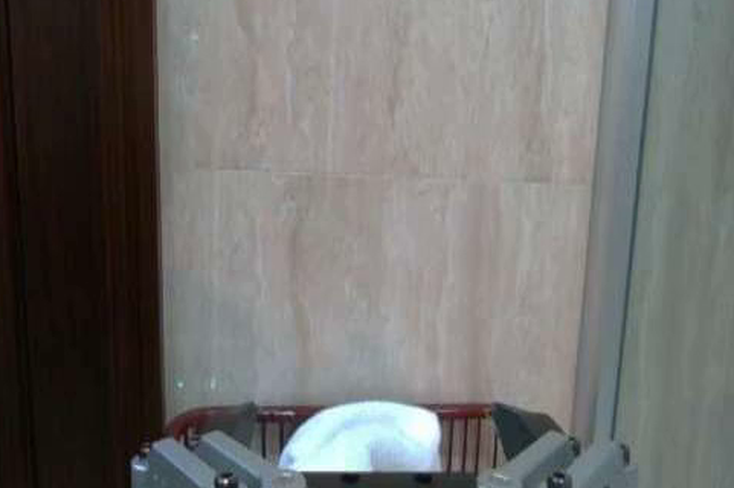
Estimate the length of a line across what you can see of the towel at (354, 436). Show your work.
True size ≈ 15.9 cm
Edges: (292, 436), (440, 436)
Apparent size = 440 - 292 = 148 px
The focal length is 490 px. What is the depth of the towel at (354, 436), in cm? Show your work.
Depth = focal length * true size / apparent size = 490 * 15.9 / 148 = 52.6 cm
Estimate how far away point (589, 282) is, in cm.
57.7
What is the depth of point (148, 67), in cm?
47.6
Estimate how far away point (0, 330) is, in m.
0.599
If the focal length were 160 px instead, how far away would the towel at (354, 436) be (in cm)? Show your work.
Depth = focal length * true size / apparent size = 160 * 15.9 / 148 = 17.2 cm
